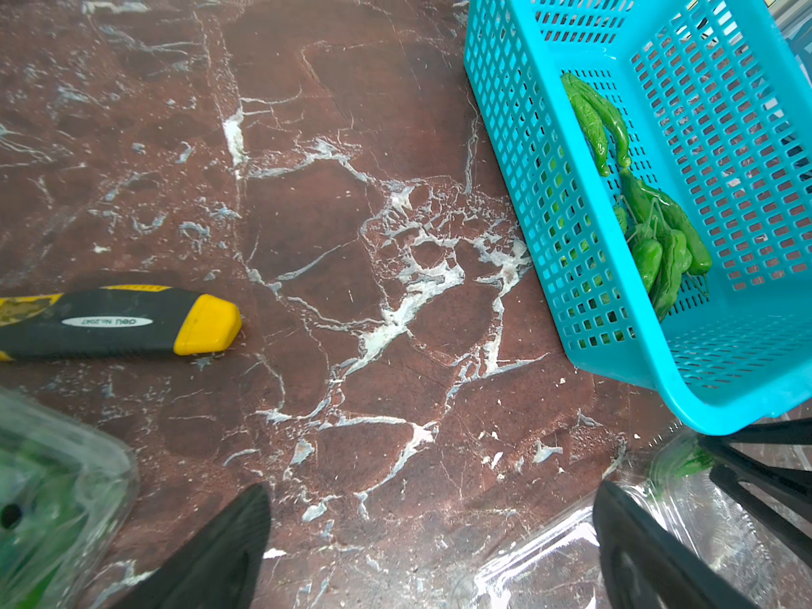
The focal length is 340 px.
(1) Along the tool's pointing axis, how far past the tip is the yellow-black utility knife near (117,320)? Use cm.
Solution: 9.0 cm.
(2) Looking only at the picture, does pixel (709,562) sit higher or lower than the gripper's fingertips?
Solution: Lower.
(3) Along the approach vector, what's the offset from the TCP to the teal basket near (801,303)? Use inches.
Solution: 7.4 in.
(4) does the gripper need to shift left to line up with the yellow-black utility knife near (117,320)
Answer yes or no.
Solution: Yes.
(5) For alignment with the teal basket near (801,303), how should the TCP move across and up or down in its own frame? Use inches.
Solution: Right by 12.1 in; down by 1.5 in.
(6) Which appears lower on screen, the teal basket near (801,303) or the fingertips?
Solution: The fingertips.
